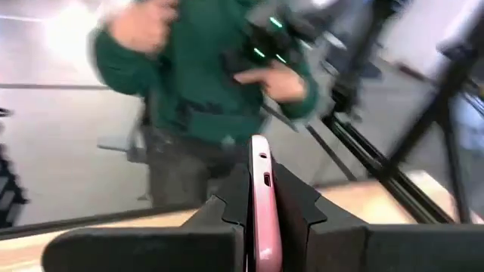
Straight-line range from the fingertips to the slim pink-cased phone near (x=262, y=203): 3 centimeters.
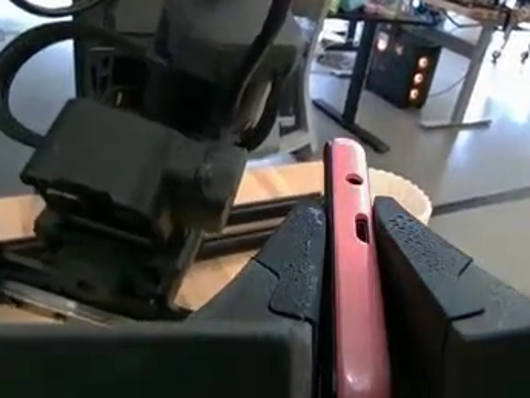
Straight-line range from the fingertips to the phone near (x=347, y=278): 3 centimeters.
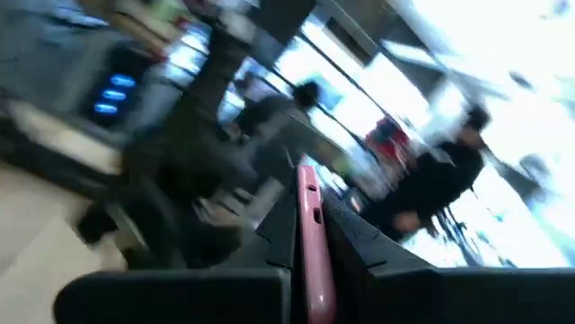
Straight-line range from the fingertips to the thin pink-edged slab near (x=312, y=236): 3 centimeters.
